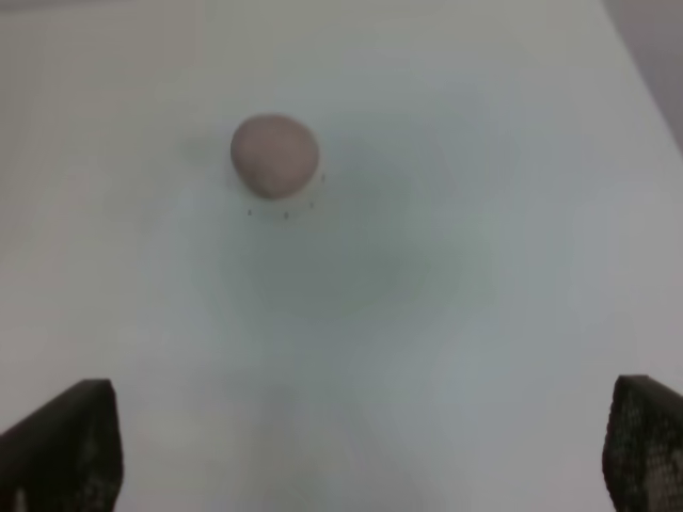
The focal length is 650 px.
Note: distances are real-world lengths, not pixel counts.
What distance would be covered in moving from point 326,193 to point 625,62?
294 millimetres

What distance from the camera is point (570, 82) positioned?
560 millimetres

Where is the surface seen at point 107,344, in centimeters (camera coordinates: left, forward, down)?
(15.7, 43.6, 5.8)

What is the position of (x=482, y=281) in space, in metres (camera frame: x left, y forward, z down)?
(-0.096, 0.451, 0.017)

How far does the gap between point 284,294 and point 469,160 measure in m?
0.185

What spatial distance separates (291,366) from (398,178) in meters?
0.175

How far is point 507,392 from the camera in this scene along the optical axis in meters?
0.406

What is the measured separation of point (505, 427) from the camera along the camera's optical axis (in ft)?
1.291

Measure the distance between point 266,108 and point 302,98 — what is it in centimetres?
3.3

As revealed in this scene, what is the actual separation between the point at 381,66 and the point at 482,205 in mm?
178

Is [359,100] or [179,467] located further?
[359,100]

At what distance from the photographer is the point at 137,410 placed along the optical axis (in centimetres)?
40.9

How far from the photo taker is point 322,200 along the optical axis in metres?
0.498

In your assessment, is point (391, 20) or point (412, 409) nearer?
point (412, 409)

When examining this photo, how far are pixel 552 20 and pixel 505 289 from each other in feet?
0.994

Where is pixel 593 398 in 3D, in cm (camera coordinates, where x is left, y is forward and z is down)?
(-15.3, 40.2, 8.7)

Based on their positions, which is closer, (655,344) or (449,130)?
(655,344)

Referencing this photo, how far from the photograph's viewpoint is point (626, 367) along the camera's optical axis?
0.412 meters

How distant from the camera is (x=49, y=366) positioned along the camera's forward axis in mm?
428

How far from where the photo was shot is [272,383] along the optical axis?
0.415m

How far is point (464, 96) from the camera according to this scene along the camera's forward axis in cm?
55.6
